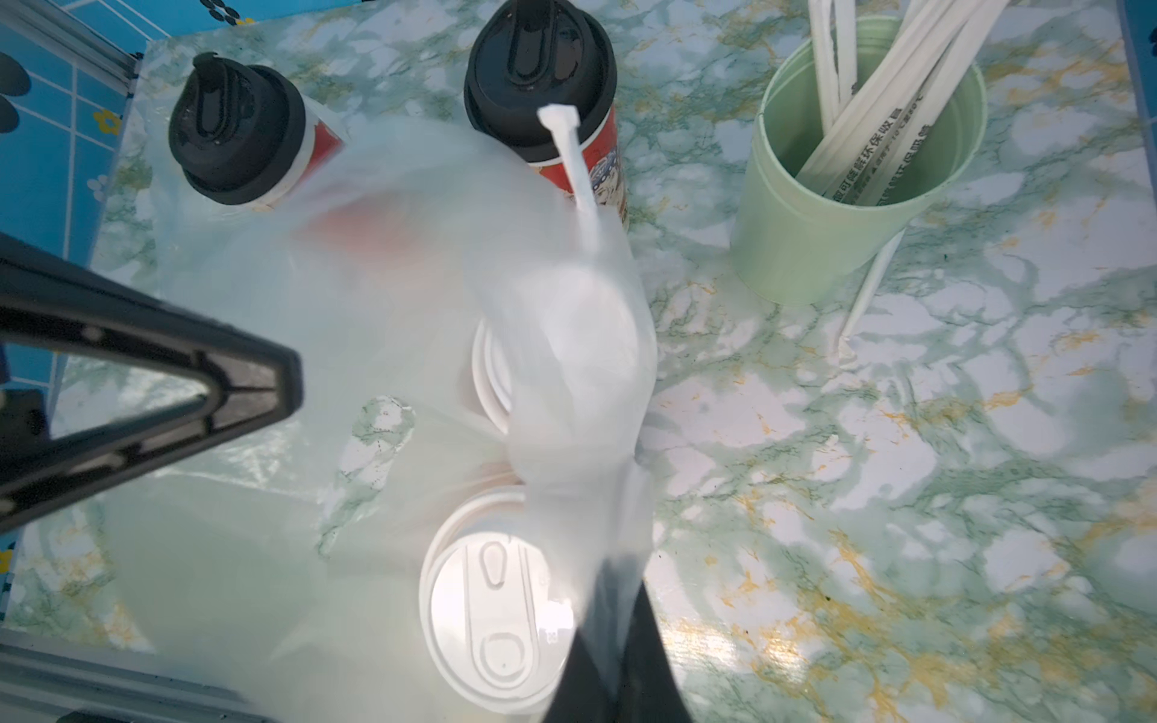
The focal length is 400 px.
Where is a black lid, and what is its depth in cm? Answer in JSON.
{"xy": [540, 56], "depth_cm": 21.5}
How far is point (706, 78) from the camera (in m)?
0.396
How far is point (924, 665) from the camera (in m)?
0.288
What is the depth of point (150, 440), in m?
0.091
